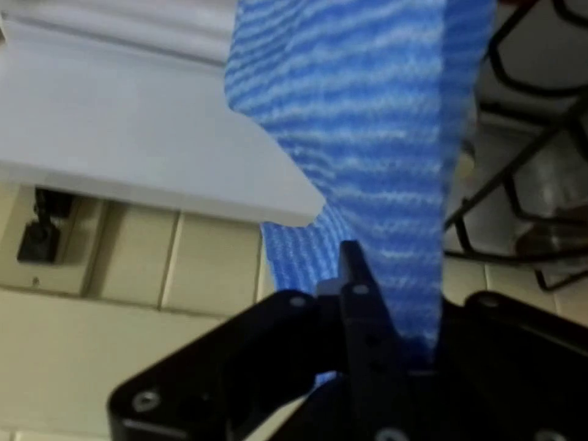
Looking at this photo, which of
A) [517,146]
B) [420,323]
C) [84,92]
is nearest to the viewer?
[420,323]

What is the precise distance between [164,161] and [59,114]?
0.083 meters

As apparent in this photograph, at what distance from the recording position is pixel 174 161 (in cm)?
34.2

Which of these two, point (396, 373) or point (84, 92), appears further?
point (84, 92)

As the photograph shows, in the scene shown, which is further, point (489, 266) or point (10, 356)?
point (489, 266)

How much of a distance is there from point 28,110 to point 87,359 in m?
0.195

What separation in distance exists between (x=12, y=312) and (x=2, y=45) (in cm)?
20.5

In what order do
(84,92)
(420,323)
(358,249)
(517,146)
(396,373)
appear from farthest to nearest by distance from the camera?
(517,146), (84,92), (358,249), (420,323), (396,373)

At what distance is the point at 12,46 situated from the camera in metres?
0.328

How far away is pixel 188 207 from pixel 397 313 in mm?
268

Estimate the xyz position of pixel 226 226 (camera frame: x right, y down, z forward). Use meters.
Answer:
(-0.064, 0.006, 0.426)

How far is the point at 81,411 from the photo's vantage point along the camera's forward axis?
0.333 m

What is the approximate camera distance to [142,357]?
1.180 ft

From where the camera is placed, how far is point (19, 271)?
1.181 ft

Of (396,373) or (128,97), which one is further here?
(128,97)

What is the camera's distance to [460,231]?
37.5cm

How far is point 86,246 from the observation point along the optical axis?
1.256 ft

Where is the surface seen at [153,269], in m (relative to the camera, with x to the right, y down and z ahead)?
(-0.124, 0.044, 0.392)

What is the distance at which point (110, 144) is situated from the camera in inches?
13.11

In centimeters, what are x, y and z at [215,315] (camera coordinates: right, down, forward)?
(-6.9, 8.3, 39.0)

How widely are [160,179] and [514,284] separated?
39.1 centimetres

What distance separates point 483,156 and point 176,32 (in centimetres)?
26.5

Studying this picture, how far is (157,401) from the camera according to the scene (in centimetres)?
8.4
